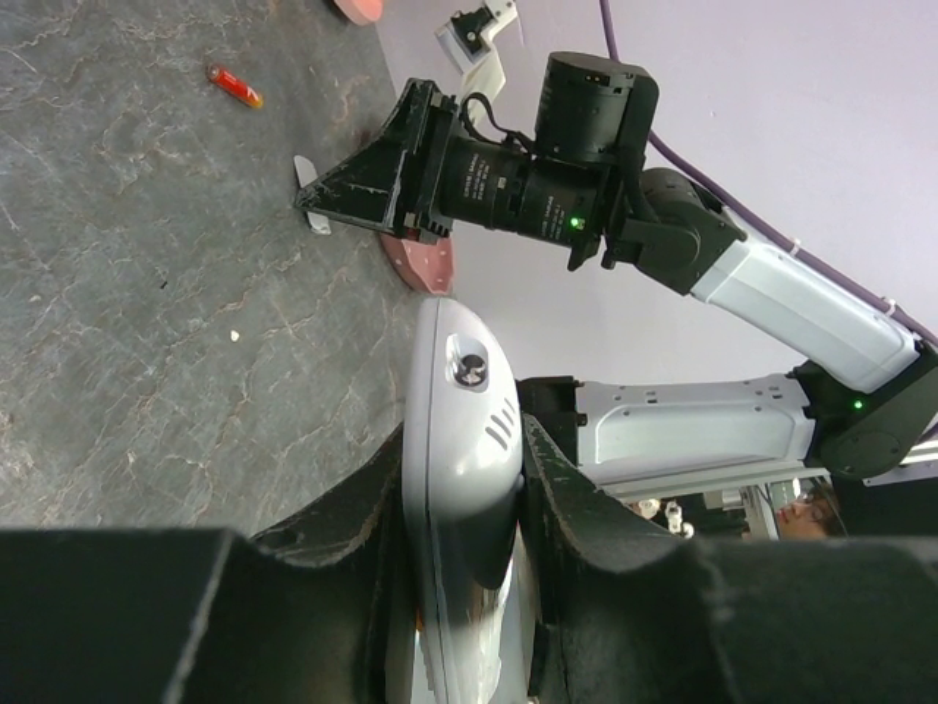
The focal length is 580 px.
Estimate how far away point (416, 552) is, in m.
0.090
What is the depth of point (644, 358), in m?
0.831
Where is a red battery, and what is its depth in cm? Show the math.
Position in the image: (220, 77)
Edges: (209, 69), (262, 104)
Size in pixels = √((262 - 209)² + (104 - 69)²) = 64 px
Real size ≈ 4.0 cm
Distance = focal length · real size / size in pixels = 580 · 4.0 / 64 = 36.2 cm
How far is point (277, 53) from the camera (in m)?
0.440
